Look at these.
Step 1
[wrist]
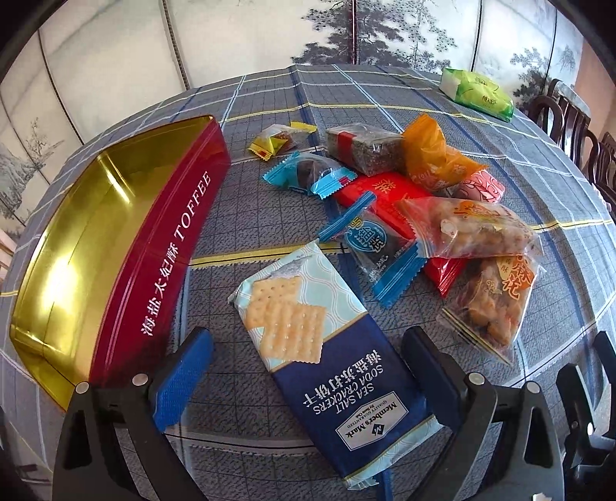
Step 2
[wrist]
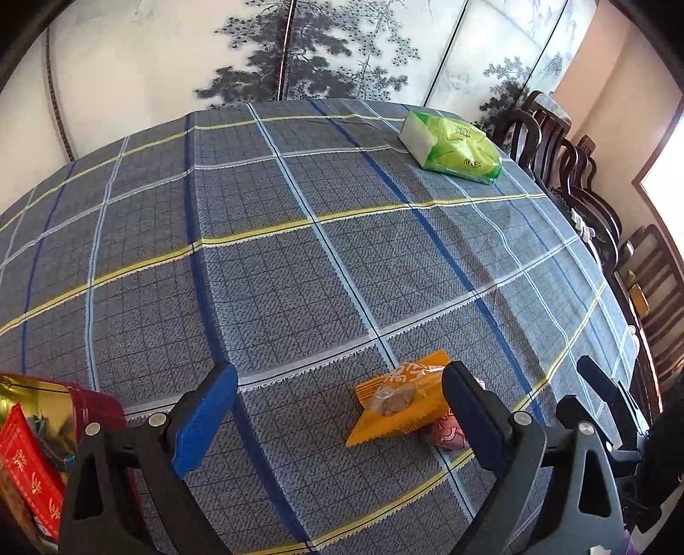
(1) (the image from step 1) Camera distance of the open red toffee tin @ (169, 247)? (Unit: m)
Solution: 0.126
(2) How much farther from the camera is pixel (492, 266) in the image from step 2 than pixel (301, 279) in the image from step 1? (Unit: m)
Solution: 0.121
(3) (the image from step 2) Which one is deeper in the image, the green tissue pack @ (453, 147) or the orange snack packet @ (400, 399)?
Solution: green tissue pack
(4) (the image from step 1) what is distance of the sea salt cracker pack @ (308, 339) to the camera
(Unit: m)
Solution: 0.103
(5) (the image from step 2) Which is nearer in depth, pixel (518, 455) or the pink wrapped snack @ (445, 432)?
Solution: pixel (518, 455)
